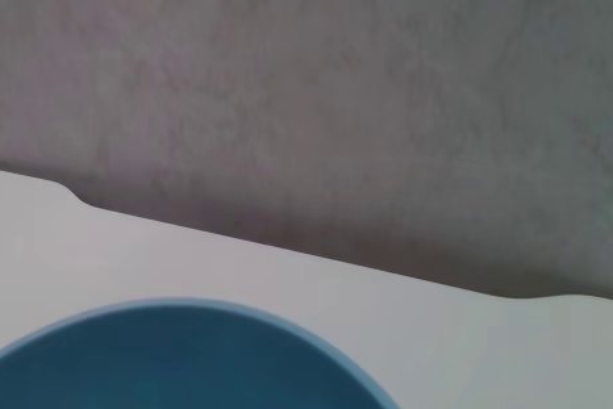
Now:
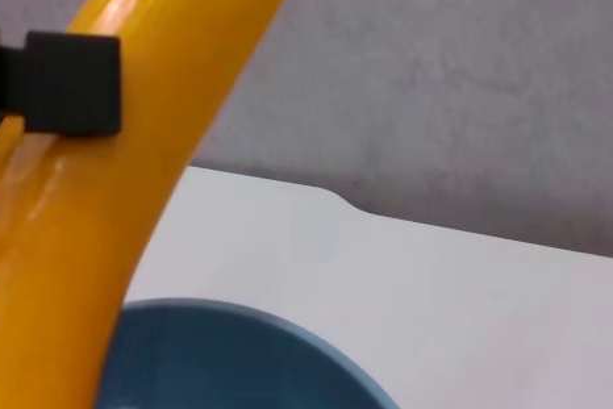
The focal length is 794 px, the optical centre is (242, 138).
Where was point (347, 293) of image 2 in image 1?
[52, 283]
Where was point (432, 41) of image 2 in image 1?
[154, 45]
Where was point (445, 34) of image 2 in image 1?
[165, 40]
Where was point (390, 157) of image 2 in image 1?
[117, 153]
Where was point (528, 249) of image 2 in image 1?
[227, 243]
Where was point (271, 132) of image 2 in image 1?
[7, 123]
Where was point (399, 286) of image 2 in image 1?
[103, 276]
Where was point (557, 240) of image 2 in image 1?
[257, 236]
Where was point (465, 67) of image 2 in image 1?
[182, 72]
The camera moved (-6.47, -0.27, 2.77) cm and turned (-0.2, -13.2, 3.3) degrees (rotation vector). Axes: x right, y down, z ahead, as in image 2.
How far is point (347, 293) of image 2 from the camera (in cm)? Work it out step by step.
Match in image 1: (52, 283)
Lens distortion: small
Without the rotation = (52, 283) rotated by (0.2, 13.2, -3.3) degrees = (247, 282)
Parallax in x = 247 - 347 = -100 px
Pixels from centre = 247 - 242 = 5 px
Depth = (focal length * move right - pixels from centre * move ahead) / parallax = (794 * (-6.47) - 5 * 2.77) / (-100) = (-5137.18 - 13.85) / (-100) = -5151.03 / (-100) = 51.5 cm
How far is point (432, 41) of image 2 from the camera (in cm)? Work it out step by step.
Match in image 1: (154, 45)
Lens distortion: small
Without the rotation = (154, 45) rotated by (0.2, 13.2, -3.3) degrees = (332, 42)
Parallax in x = 332 - 432 = -100 px
Pixels from centre = 332 - 242 = 90 px
Depth = (focal length * move right - pixels from centre * move ahead) / parallax = (794 * (-6.47) - 90 * 2.77) / (-100) = (-5137.18 - 249.3) / (-100) = -5386.48 / (-100) = 53.9 cm
